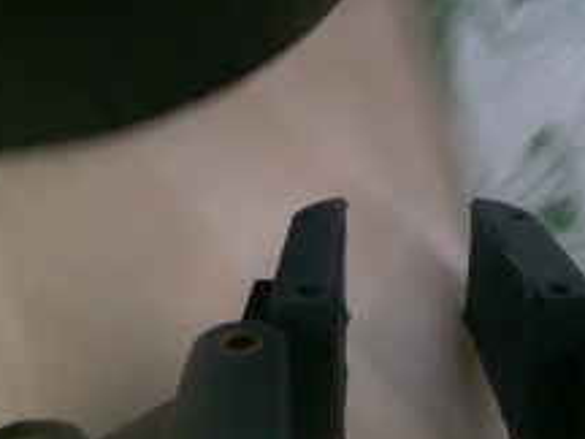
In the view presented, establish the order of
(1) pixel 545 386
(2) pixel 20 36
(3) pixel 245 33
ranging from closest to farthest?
1. (1) pixel 545 386
2. (2) pixel 20 36
3. (3) pixel 245 33

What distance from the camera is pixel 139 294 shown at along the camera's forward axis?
0.141 m

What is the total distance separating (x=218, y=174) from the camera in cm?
15.0

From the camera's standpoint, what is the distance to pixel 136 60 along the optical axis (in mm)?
138

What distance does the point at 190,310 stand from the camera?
13.8 centimetres

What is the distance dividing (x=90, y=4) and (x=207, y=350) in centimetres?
8.4

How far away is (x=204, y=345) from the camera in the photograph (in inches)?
2.74

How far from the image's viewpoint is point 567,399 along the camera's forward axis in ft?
0.242

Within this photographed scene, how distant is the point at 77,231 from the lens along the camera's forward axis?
14.9 cm

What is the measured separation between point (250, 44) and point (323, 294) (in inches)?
3.68

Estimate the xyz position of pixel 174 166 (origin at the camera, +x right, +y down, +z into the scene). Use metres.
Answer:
(-0.029, -0.013, 0.153)

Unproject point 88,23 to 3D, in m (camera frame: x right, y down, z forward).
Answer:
(-0.041, -0.040, 0.124)

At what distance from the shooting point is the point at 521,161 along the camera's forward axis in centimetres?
13.6

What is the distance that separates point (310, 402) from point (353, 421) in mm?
50

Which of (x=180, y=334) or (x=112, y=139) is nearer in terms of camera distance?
(x=180, y=334)

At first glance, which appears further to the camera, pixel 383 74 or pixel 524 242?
pixel 383 74

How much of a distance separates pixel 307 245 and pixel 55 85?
8.3 centimetres

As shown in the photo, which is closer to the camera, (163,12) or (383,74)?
(163,12)

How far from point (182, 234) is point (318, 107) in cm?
4.7

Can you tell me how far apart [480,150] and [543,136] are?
0.015 m

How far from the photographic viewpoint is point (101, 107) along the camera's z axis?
148 millimetres

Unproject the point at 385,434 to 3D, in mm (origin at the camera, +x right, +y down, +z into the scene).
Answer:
(20, 45, 122)

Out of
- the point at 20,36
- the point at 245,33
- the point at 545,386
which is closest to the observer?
the point at 545,386
